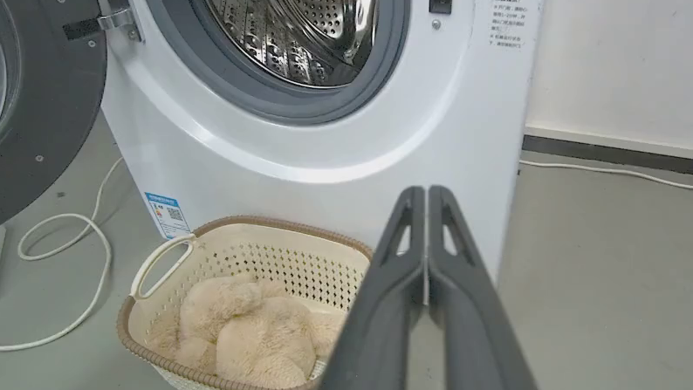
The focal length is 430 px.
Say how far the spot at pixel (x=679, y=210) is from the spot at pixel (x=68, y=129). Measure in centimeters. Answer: 105.5 cm
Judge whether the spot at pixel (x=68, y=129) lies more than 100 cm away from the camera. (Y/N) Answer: N
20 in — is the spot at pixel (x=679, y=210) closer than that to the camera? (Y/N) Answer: N
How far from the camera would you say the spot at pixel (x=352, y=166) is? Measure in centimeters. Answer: 56.4 cm
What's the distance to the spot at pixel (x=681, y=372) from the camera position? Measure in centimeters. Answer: 55.1 cm
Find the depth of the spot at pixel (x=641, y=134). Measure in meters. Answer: 0.858 m
